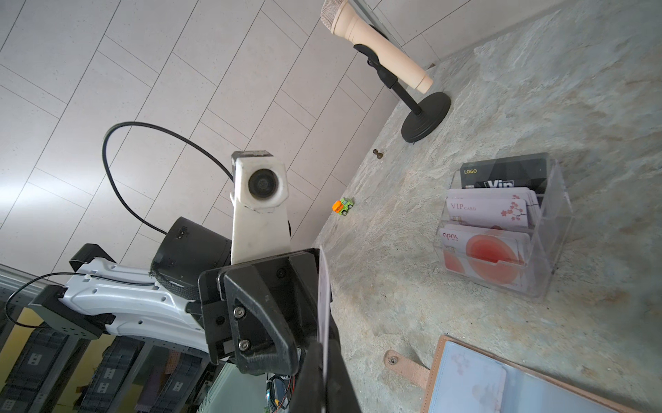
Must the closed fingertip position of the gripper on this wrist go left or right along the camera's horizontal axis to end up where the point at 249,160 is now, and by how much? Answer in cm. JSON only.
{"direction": "left", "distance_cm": 5.5}

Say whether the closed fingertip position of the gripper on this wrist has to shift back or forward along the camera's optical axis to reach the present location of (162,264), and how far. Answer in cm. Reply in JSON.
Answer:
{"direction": "forward", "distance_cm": 13.1}

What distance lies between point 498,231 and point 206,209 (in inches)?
27.26

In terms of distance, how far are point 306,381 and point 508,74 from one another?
0.548m

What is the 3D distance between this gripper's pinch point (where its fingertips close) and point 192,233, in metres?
0.206

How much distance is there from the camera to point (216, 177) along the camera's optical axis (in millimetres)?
677

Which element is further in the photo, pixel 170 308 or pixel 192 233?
pixel 170 308

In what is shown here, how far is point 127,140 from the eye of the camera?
23.60 inches

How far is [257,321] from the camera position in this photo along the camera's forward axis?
0.175m

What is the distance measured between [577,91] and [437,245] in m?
0.254

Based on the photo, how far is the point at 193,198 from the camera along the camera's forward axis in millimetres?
674

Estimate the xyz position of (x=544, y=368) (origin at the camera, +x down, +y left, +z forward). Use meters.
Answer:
(0.124, -0.200, 0.206)

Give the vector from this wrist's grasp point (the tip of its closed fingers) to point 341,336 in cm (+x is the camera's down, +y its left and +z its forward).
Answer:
(15.6, -3.8, 34.3)

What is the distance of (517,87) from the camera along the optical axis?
14.76 inches

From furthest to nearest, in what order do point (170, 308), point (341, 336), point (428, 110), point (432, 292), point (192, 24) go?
point (192, 24)
point (428, 110)
point (341, 336)
point (432, 292)
point (170, 308)

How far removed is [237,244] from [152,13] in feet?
2.227

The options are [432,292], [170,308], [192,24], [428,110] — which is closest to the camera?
[170,308]

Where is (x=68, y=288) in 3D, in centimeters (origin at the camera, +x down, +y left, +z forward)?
(8.1, 32.2, 29.6)

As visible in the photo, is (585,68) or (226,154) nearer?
(585,68)

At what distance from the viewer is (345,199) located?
2.077 feet

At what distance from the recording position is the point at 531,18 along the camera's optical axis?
1.352 feet

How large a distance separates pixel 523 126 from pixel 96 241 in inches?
38.22

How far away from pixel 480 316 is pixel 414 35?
0.651 m

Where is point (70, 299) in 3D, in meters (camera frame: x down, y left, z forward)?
(0.092, 0.311, 0.287)

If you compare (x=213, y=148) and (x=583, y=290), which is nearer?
(x=583, y=290)

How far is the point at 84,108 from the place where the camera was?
1.841ft

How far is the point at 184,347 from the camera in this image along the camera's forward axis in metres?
0.367
